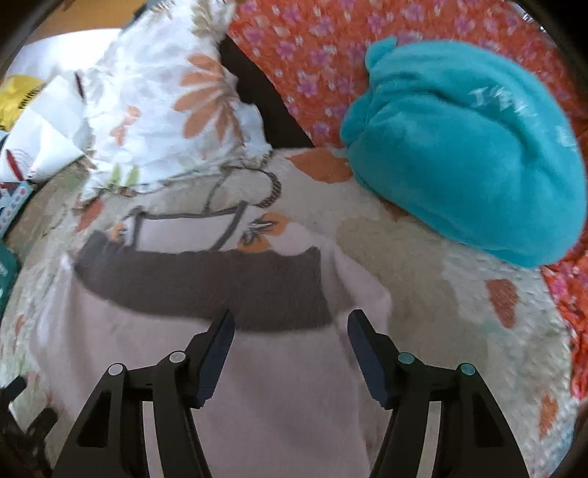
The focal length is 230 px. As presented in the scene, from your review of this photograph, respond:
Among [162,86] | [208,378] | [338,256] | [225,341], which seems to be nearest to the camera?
[208,378]

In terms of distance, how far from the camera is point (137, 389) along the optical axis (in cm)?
5.6

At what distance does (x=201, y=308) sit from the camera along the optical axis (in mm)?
169

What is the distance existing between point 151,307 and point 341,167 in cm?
28.8

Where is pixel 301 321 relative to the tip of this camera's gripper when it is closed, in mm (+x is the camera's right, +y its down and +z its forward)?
(7, 12, 28)

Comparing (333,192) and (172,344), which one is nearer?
(172,344)

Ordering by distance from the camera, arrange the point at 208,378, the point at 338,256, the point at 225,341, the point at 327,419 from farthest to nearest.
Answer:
the point at 338,256
the point at 327,419
the point at 225,341
the point at 208,378

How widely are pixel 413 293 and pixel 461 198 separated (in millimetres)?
99

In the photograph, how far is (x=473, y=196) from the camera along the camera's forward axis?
148mm

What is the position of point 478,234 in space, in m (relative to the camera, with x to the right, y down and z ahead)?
(0.185, -0.019, 0.166)

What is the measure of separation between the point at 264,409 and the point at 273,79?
1.379 ft

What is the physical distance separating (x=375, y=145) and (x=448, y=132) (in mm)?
77

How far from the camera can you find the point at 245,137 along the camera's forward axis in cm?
32.8

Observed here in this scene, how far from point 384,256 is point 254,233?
13.0 centimetres

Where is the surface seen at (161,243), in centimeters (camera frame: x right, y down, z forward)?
(-15.6, -1.2, 24.2)

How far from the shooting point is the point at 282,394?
5.10 inches

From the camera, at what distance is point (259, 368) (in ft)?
0.46

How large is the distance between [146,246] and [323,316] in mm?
230

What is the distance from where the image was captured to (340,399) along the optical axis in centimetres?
12.4

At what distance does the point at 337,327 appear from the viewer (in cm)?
15.2

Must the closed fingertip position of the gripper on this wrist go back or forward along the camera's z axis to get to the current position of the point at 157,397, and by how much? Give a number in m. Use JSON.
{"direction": "back", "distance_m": 0.078}

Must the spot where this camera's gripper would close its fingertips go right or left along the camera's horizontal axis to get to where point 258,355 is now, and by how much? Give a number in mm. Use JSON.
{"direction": "left", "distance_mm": 23}

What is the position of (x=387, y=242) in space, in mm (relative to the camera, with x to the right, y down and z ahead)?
(97, -11, 213)

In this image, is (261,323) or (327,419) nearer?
(327,419)

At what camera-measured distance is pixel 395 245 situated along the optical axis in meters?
0.21

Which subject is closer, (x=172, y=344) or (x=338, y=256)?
(x=172, y=344)

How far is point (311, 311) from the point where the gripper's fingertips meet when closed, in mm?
35
